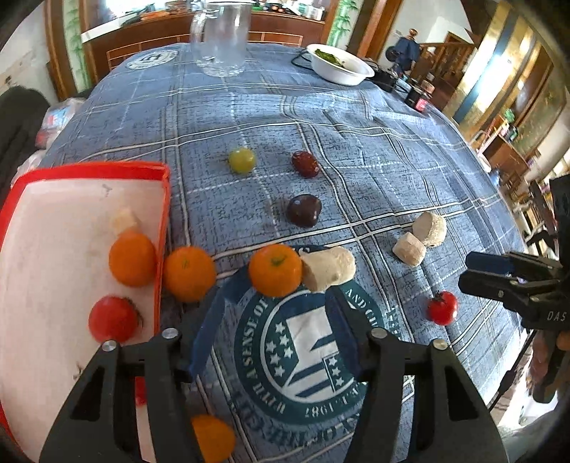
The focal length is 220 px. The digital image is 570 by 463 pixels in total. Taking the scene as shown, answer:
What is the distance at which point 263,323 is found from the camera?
0.460 ft

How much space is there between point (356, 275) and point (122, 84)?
1.565ft

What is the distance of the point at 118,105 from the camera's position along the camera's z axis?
232 millimetres

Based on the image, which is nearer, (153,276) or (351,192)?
(153,276)

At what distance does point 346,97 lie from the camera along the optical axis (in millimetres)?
294

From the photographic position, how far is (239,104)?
241mm

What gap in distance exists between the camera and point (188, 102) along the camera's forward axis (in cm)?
21.6

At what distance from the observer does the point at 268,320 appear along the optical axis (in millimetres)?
142

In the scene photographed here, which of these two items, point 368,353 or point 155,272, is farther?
point 155,272

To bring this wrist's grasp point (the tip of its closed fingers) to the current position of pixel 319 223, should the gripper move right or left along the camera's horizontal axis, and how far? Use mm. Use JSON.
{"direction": "right", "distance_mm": 40}

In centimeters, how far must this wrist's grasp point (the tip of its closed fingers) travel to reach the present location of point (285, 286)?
0.9

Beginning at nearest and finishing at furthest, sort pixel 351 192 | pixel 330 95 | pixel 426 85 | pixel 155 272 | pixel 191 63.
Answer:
pixel 155 272
pixel 351 192
pixel 330 95
pixel 191 63
pixel 426 85

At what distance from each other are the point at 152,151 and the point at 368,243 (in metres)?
0.23

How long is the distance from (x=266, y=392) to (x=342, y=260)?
10.5 cm

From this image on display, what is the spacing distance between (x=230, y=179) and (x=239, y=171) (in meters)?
0.01

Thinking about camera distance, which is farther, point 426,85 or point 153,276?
point 426,85

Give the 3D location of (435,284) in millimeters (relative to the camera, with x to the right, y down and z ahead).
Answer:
(167, 53, 178)

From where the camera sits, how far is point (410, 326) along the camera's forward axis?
15.4 centimetres

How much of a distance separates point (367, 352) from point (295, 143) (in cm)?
22.2

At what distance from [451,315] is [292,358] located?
0.489 feet

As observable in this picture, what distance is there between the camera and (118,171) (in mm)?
151

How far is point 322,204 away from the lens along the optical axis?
199 millimetres

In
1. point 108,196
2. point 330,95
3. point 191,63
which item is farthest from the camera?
point 191,63

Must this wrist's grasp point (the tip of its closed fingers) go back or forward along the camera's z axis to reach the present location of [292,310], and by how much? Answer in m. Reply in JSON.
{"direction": "forward", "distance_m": 0.019}

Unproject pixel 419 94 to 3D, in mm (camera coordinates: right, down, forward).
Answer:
(368, -353, 379)

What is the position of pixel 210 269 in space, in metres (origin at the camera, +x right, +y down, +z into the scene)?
(-0.041, 0.023, 0.134)

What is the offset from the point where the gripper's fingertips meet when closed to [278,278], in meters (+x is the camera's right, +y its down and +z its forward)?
(0.003, -0.007, 0.002)
